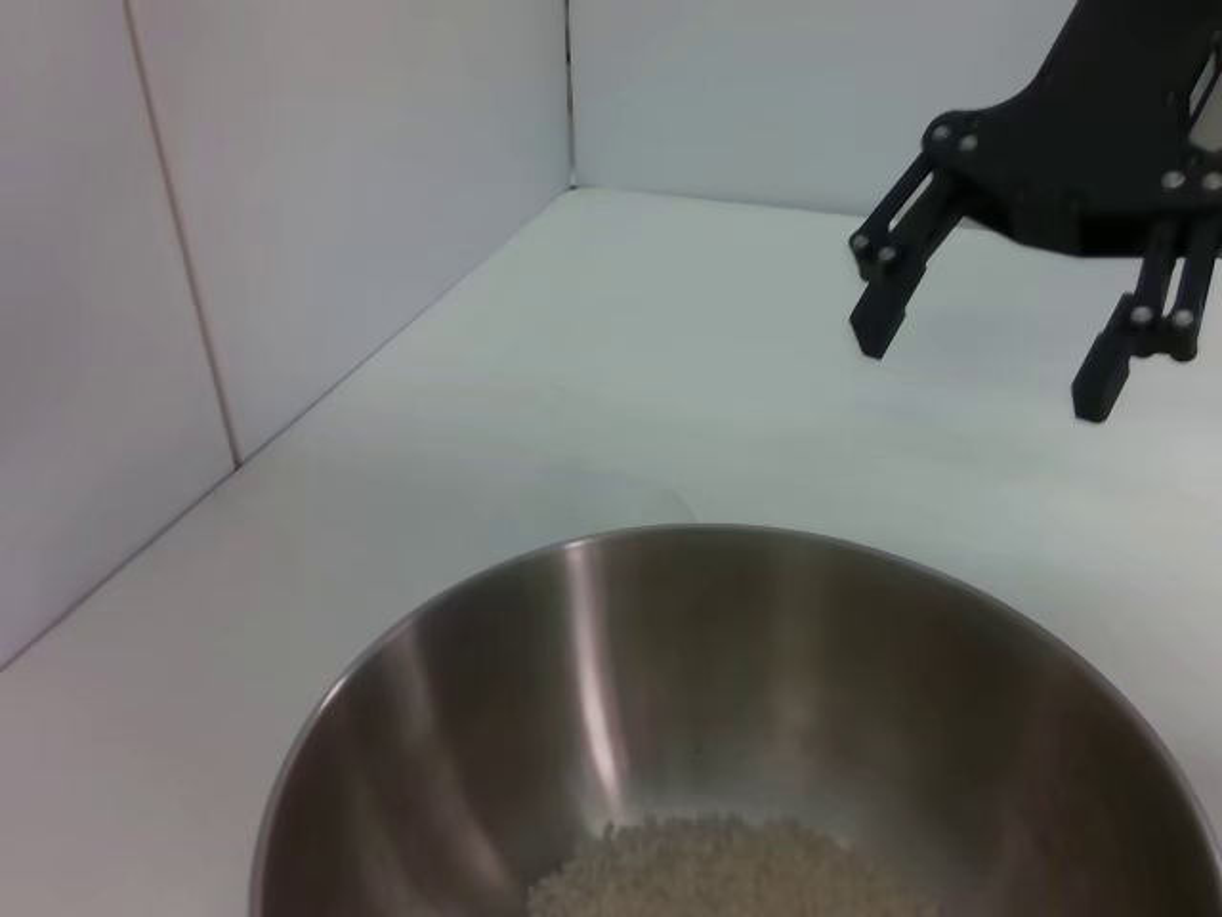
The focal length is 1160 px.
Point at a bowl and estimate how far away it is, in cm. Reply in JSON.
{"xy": [632, 650], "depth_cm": 37.5}
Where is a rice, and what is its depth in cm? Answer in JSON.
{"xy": [705, 870], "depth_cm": 36.1}
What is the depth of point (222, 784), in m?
0.40
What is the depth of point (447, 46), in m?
0.65
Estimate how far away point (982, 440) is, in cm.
56.4
